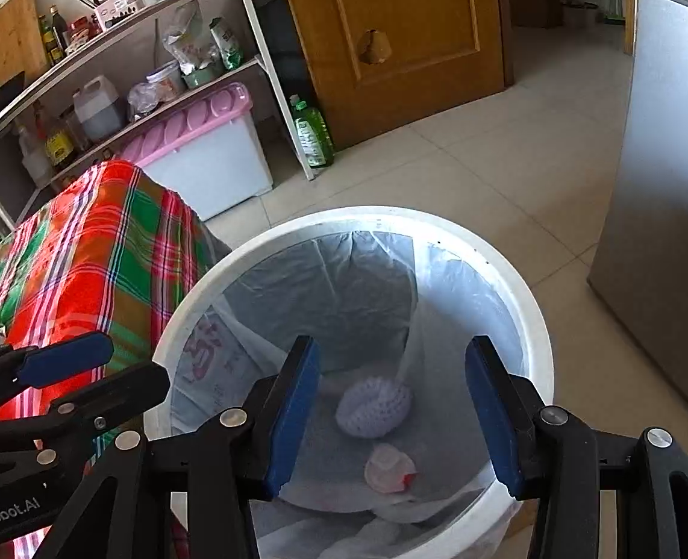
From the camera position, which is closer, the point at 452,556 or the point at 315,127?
the point at 452,556

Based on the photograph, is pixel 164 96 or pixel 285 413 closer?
pixel 285 413

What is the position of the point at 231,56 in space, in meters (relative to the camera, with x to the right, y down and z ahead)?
(-0.398, -0.729, 1.040)

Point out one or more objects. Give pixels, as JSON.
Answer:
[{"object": "white foam fruit net", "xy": [373, 406]}, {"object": "small clear plastic cup", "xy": [390, 470]}]

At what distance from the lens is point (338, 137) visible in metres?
1.197

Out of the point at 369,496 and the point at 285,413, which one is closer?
the point at 285,413

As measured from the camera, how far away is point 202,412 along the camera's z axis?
0.768 ft

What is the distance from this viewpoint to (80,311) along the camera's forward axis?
222mm

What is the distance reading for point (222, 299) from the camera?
10.40 inches

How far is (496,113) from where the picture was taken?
3.845 ft

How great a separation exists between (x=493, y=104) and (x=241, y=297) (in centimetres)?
132.5

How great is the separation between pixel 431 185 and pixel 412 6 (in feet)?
2.038

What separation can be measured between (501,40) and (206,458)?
60.36 inches

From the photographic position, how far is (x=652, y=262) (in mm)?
422

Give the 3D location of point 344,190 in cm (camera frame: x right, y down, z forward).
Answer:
(0.0, -26.5, 108.7)

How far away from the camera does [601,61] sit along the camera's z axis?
4.446 feet

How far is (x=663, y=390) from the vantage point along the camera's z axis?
1.522ft

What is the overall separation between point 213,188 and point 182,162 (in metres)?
0.137
